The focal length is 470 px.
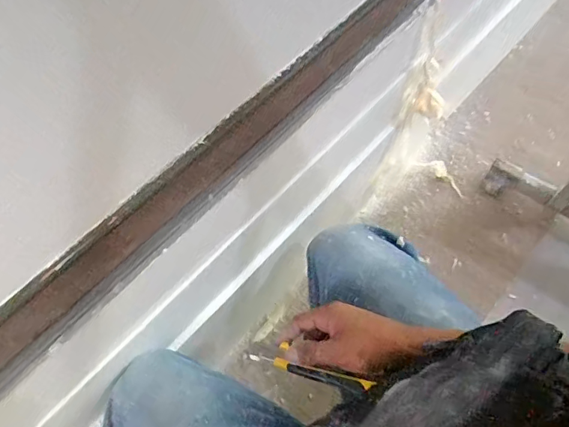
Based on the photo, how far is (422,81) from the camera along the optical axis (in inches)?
30.76

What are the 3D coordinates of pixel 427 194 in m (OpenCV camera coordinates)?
(0.302, -0.041, 0.995)

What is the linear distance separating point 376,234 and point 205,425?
0.36 metres

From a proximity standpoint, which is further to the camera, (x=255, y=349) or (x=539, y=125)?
(x=539, y=125)

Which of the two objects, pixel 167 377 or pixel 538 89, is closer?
pixel 167 377

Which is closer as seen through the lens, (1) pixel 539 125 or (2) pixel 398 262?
(2) pixel 398 262

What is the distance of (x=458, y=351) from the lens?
0.38 metres

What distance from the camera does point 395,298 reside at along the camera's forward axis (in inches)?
21.91

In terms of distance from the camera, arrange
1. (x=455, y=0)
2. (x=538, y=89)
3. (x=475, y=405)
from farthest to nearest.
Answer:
(x=538, y=89) → (x=455, y=0) → (x=475, y=405)

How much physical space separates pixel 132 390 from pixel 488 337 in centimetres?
39.6

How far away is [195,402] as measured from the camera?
0.52 m

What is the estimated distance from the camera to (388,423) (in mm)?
355

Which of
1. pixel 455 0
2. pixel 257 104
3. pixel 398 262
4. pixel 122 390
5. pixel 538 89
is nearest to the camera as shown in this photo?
pixel 257 104

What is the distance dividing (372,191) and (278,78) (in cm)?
48.0

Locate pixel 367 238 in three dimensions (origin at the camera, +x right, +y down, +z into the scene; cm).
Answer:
(11.6, 3.5, 66.6)

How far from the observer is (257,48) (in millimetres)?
441

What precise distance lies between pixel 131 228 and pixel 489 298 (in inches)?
25.57

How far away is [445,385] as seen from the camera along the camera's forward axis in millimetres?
354

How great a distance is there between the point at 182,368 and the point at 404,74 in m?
0.55

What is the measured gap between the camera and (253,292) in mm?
838

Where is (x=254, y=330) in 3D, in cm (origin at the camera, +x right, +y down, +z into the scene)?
(-5.3, 20.8, 83.8)

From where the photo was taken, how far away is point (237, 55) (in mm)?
432

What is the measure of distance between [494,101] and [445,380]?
0.88m
